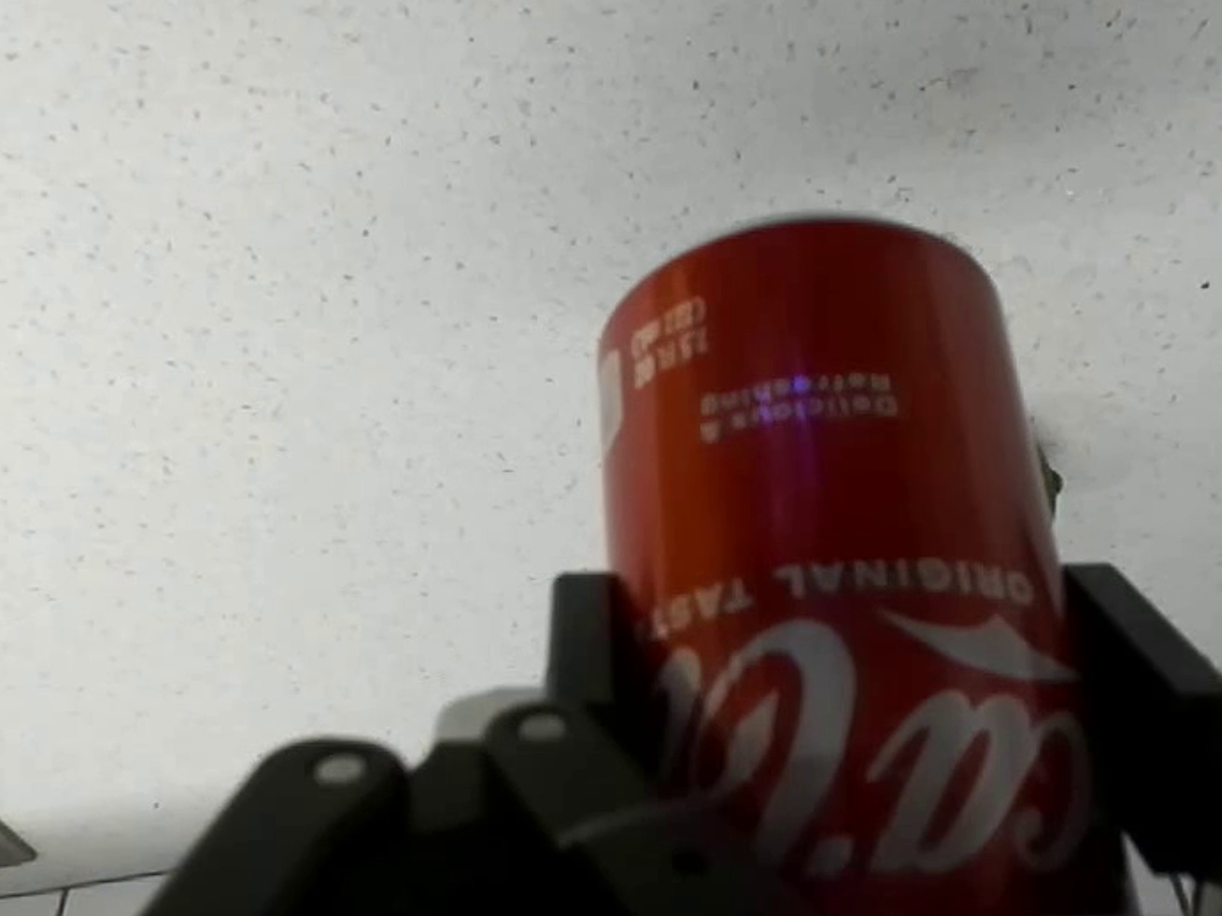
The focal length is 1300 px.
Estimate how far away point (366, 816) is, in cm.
11.1
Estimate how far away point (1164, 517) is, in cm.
53.3
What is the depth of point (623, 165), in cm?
41.0
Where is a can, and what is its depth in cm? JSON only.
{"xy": [810, 425], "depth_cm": 14.8}
